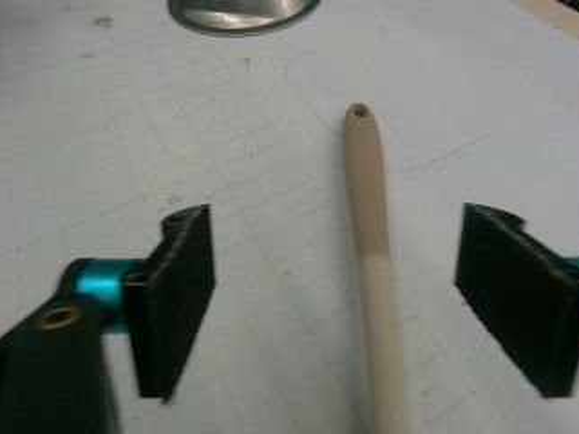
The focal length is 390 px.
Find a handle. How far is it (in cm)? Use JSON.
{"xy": [366, 172], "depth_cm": 22.3}
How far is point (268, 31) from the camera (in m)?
0.338
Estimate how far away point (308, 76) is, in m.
0.298
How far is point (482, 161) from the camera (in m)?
0.240
